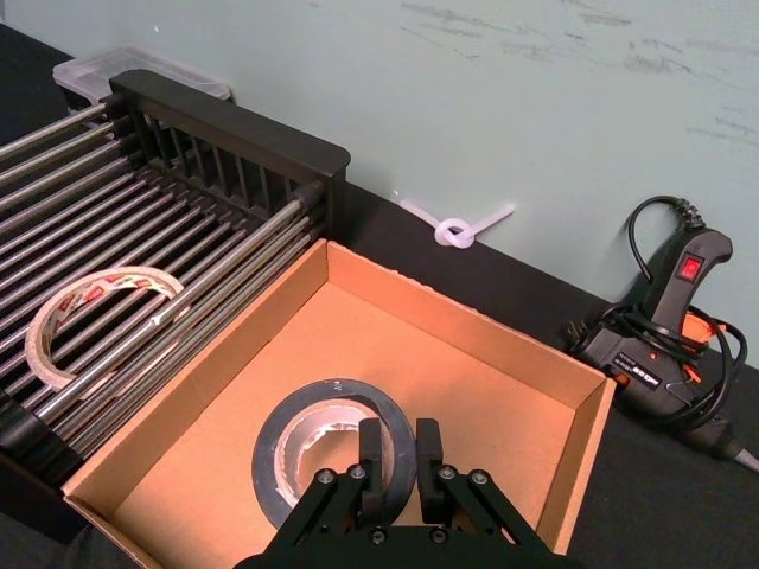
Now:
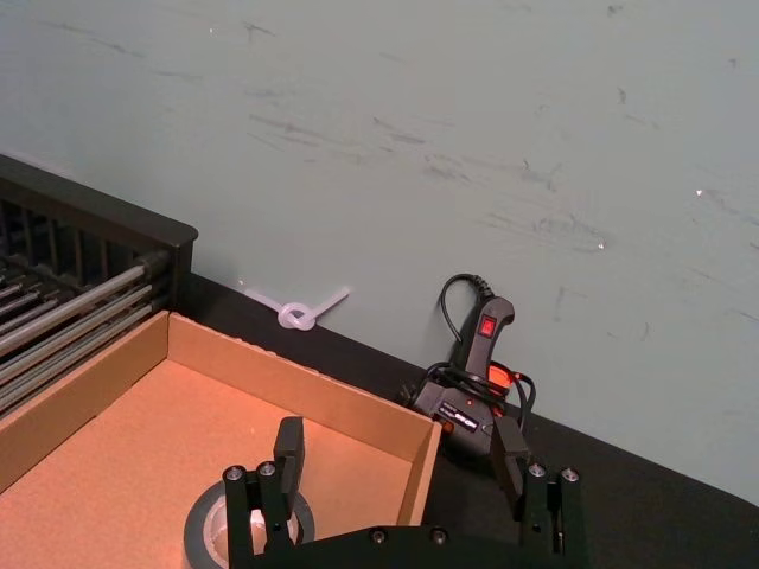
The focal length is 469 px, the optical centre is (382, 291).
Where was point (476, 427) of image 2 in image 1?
[658, 384]
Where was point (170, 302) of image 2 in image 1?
[326, 230]
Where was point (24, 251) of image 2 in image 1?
[198, 172]
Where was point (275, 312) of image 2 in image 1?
[432, 228]
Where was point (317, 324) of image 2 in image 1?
[476, 240]
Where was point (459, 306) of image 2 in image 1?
[652, 233]
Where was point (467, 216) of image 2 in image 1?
[681, 122]
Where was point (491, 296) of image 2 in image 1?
[701, 228]
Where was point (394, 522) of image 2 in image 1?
[551, 473]
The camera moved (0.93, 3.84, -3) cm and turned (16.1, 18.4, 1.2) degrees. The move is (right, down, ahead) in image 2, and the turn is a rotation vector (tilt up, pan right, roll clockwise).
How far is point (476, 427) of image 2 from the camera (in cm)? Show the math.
In image 1: (658, 384)
Lens distortion: small
Corrected for the turn = (658, 384) rotated by (-16.1, -18.4, -1.2) degrees = (500, 507)
Shift in y = 507 - 427 = 80 px
Pixels from centre = 507 - 291 = 216 px
Depth = (focal length * move down - pixels from centre * move ahead) / shift = (469 * 3.84 - 216 * (-3)) / 80 = (1800.96 - (-648)) / 80 = 2448.96 / 80 = 30.6 cm
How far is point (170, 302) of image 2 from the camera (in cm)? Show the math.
In image 1: (326, 230)
Lens distortion: small
Corrected for the turn = (326, 230) rotated by (-16.1, -18.4, -1.2) degrees = (160, 367)
Shift in y = 367 - 302 = 65 px
Pixels from centre = 367 - 291 = 76 px
Depth = (focal length * move down - pixels from centre * move ahead) / shift = (469 * 3.84 - 76 * (-3)) / 65 = (1800.96 - (-228)) / 65 = 2028.96 / 65 = 31.2 cm
